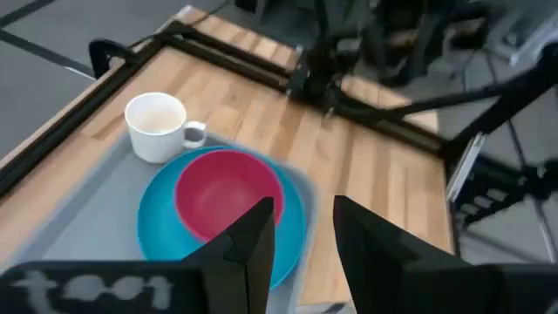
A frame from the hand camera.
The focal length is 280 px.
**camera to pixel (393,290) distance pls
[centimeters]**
6.3 cm

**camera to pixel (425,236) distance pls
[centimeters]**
55.5 cm

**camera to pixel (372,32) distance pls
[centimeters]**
38.1 cm

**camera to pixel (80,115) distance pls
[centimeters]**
48.9 cm

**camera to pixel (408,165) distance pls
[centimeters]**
66.5 cm

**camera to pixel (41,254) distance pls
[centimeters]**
35.8 cm

